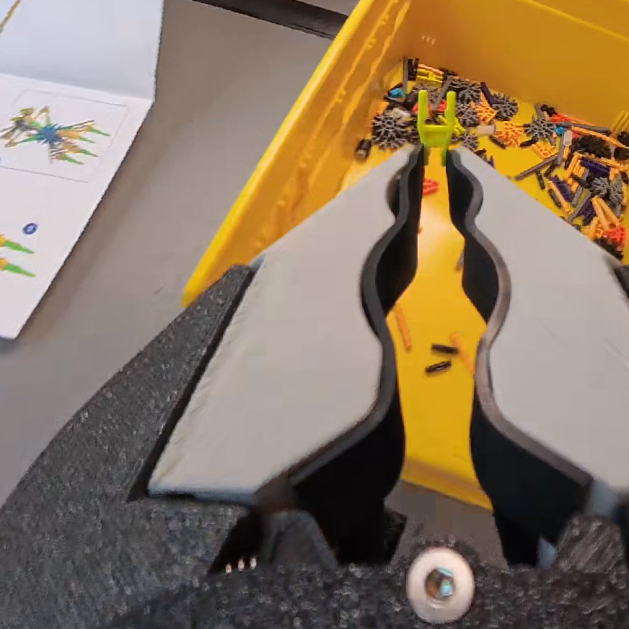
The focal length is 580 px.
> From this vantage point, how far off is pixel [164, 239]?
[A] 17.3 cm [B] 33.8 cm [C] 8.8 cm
[B] 33.8 cm
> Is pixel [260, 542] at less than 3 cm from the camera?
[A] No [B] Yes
[A] No
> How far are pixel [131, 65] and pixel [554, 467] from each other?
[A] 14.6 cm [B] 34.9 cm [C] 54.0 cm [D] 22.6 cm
[B] 34.9 cm
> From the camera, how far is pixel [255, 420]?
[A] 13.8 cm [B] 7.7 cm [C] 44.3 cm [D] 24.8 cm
[B] 7.7 cm
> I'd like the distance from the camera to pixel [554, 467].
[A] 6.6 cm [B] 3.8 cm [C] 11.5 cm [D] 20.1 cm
[A] 6.6 cm
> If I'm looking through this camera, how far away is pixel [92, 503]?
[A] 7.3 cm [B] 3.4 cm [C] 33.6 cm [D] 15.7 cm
[A] 7.3 cm
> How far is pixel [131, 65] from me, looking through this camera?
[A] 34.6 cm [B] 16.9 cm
[A] 34.6 cm
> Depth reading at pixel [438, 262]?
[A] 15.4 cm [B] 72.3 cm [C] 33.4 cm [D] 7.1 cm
[C] 33.4 cm
